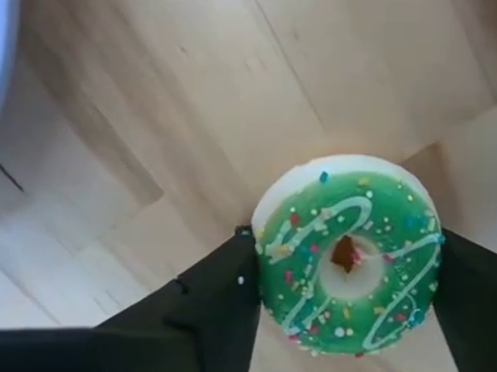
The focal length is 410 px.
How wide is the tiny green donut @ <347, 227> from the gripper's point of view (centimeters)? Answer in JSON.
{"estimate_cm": 4.2}
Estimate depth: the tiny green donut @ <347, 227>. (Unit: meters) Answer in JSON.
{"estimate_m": 0.092}
